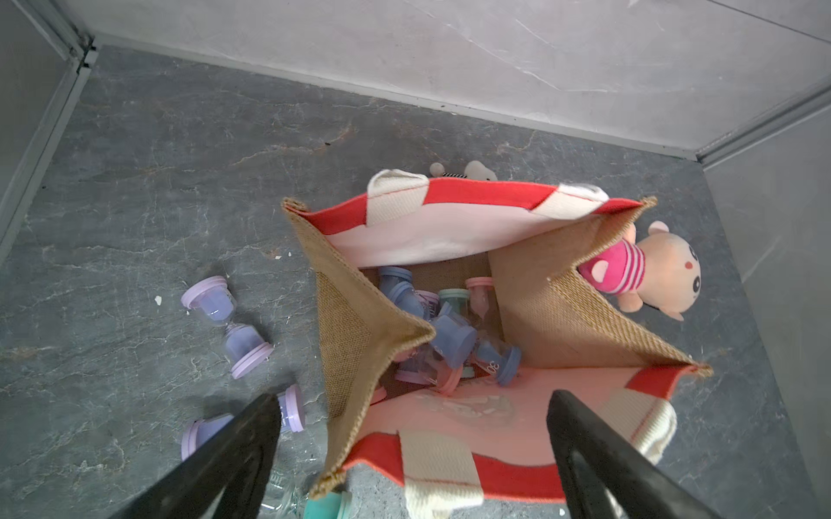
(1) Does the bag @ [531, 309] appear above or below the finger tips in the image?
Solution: Above.
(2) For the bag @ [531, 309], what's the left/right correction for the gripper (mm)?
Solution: Right by 108 millimetres.
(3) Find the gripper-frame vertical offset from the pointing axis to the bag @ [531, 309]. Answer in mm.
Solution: Down by 80 millimetres.
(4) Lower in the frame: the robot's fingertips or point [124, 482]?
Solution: Point [124, 482].
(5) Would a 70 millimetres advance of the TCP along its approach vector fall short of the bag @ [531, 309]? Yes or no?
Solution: Yes.
